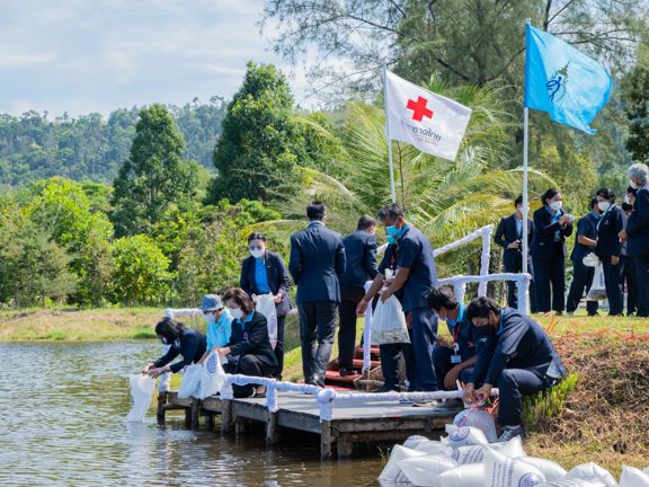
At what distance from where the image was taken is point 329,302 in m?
11.4

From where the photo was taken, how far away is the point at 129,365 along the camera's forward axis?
82.5 ft

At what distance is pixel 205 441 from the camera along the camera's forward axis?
11660mm

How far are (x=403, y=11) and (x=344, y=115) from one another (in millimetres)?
3643

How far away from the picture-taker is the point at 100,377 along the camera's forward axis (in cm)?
2175

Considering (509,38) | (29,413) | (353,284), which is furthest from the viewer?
(509,38)

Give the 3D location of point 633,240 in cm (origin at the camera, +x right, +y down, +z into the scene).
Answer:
(353, -3, 1223)

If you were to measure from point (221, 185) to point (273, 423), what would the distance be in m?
38.5

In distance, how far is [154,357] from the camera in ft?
91.7

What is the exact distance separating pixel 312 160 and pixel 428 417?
3824 centimetres

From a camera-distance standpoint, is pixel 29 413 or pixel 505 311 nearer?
pixel 505 311

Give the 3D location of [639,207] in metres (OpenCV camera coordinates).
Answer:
(3.54, -0.40, 12.07)

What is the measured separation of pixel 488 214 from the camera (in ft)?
67.0

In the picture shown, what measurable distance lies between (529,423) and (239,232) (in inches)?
1191

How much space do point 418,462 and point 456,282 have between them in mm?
3404

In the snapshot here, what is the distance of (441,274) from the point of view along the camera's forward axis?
21085 mm

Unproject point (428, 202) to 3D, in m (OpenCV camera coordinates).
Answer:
(2.10, -0.83, 21.55)

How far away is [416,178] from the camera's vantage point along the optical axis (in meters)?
21.4

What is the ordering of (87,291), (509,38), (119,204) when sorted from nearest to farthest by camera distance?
(509,38) → (87,291) → (119,204)

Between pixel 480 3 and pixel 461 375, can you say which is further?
pixel 480 3

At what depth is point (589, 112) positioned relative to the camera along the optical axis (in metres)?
13.1

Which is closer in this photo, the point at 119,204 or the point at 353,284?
the point at 353,284

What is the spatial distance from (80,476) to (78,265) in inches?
1427
